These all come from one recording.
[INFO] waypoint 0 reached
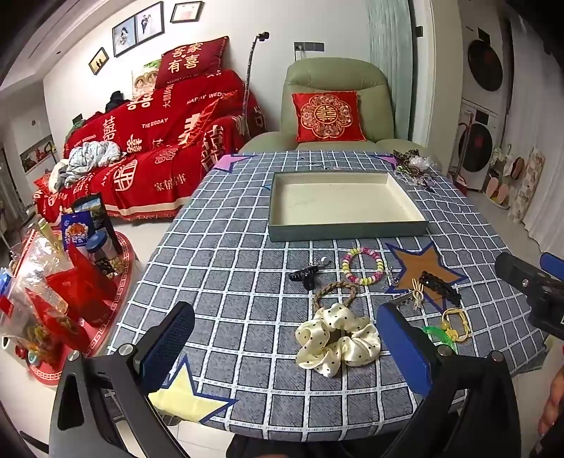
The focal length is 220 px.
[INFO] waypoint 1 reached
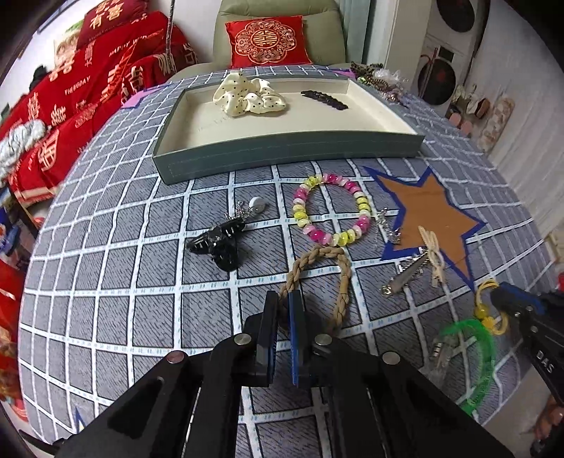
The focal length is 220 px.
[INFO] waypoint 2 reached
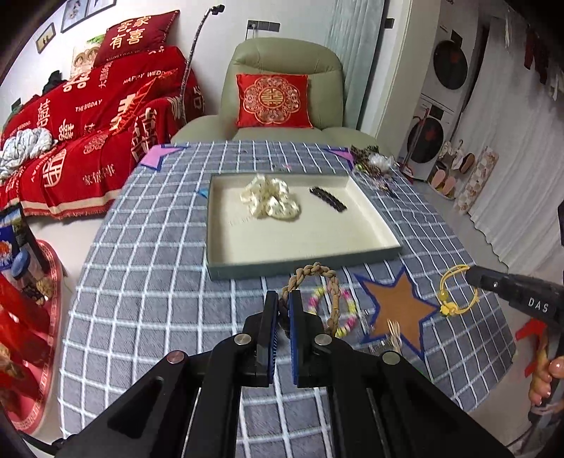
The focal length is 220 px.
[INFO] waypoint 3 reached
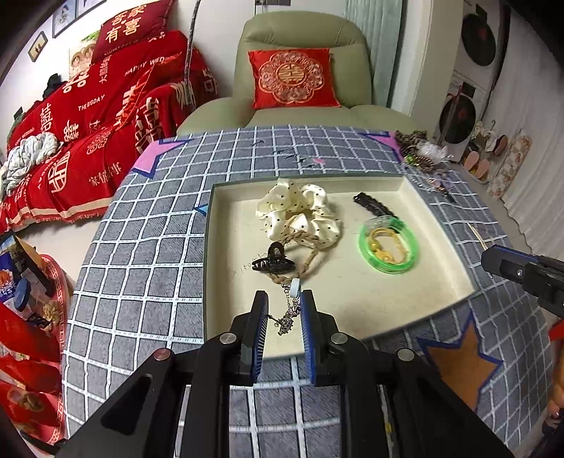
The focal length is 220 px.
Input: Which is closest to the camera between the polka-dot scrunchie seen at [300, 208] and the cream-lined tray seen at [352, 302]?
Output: the cream-lined tray
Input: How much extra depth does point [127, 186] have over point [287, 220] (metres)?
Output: 0.083 m
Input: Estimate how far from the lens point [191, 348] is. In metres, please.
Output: 0.173 m
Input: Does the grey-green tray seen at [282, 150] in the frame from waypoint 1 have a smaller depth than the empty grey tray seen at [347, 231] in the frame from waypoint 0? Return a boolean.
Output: true
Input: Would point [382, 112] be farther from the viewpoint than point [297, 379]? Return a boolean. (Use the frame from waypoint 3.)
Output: true
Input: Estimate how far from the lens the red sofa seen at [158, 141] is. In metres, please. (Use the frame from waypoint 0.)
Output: 1.499 m
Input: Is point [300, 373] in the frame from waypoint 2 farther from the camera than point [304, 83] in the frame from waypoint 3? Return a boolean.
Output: false
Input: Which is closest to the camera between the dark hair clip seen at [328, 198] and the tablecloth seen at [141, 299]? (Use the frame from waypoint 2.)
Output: the tablecloth
